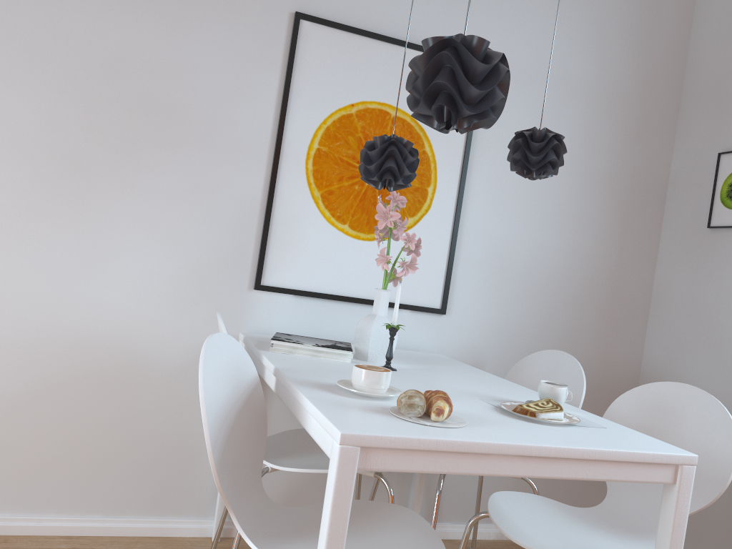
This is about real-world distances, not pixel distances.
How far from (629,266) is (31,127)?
8.28ft

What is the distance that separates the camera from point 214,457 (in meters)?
1.27

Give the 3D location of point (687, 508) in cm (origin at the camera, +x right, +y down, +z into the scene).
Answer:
(75, 53, 139)

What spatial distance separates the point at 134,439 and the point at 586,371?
1940 millimetres

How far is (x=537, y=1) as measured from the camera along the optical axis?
8.84 ft

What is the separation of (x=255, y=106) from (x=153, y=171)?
44 centimetres

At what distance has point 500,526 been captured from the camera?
1.67m

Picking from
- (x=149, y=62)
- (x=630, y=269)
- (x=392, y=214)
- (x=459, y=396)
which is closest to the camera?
(x=459, y=396)

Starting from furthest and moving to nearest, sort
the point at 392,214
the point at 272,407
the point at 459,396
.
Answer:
the point at 272,407
the point at 392,214
the point at 459,396

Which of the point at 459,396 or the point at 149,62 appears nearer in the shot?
the point at 459,396

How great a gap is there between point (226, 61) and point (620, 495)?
1.96 m

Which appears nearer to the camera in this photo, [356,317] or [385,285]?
[385,285]

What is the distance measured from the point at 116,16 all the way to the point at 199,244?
2.73 ft

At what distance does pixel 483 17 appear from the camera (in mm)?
2620

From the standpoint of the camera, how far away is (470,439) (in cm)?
123

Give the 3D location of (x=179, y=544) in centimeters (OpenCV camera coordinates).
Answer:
(-60, 99, 226)

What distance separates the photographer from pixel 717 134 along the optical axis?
2.73 meters

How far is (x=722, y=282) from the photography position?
102 inches

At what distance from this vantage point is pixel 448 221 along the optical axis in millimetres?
2603

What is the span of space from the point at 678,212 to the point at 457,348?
1.21 metres

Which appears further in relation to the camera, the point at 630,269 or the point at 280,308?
the point at 630,269

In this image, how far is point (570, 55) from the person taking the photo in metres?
2.76

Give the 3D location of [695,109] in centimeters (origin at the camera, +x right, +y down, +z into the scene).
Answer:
(157, -72, 286)
